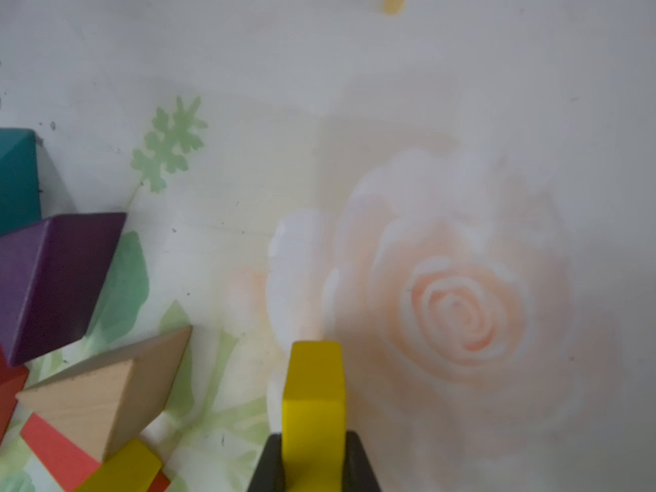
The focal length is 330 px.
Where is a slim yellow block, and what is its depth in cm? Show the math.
Position in the image: (308, 484)
Edges: (281, 441), (345, 441)
Size in pixels = 345 − 281 = 64 px
True size ≈ 1.4 cm
Distance = focal length × true size ÷ size in pixels = 330 × 1.4 ÷ 64 = 7.2 cm
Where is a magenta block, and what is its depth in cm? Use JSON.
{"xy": [40, 266], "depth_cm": 11.4}
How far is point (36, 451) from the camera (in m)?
0.145
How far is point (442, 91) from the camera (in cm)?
10.0
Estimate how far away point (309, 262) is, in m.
0.118
